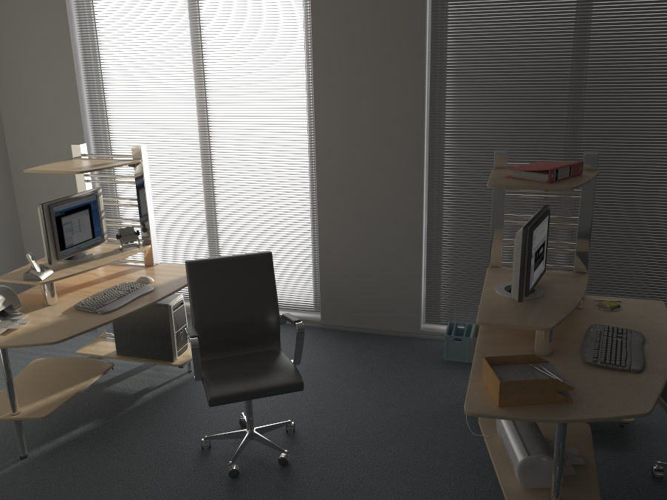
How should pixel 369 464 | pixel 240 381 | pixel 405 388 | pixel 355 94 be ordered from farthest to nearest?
pixel 355 94 > pixel 405 388 > pixel 369 464 > pixel 240 381

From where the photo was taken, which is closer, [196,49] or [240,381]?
[240,381]

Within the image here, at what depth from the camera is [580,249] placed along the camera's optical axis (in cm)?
369

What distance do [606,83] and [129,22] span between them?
3.57m

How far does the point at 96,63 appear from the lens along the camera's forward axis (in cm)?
534

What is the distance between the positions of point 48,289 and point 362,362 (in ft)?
6.99

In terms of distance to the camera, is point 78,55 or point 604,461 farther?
point 78,55

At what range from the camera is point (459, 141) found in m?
4.61

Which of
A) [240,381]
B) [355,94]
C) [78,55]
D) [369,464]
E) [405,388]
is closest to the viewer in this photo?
[240,381]

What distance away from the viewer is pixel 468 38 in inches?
173

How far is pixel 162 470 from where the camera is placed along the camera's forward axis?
3.50 m

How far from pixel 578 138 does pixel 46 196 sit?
4.32 metres

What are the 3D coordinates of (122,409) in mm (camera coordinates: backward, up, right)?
(-4113, -1007, -1329)

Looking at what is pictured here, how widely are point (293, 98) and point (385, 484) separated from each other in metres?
2.92

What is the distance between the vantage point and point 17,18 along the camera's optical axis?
5238mm

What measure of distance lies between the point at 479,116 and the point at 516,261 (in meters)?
1.69

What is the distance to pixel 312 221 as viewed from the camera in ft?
16.8

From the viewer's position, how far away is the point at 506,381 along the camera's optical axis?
2.63 meters

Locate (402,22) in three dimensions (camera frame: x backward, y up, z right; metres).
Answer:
(-4.42, 1.53, 0.47)

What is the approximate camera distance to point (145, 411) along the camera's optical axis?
4.08 meters

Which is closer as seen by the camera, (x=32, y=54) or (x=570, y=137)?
(x=570, y=137)

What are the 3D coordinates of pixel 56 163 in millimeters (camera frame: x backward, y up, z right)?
(-4229, 560, -1796)

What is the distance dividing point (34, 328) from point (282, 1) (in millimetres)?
2773
